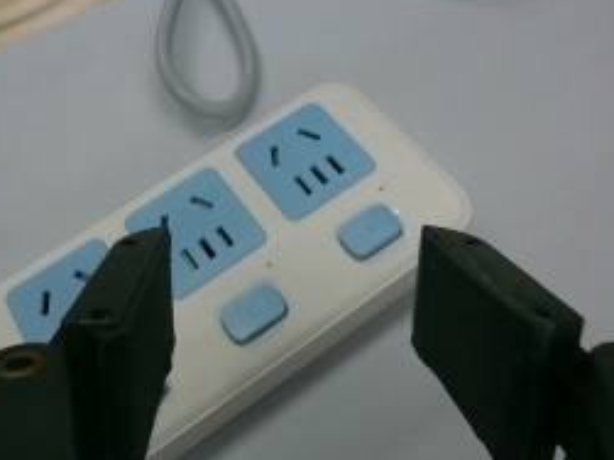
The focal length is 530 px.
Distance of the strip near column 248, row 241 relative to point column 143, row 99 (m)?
approx. 0.102 metres
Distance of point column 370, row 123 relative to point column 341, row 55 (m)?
approx. 0.067 metres
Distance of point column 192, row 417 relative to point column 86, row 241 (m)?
approx. 0.064 metres
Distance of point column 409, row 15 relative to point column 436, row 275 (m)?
approx. 0.179 metres
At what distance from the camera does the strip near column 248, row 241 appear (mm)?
approx. 159 millimetres
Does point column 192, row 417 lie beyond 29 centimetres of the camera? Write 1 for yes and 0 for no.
0
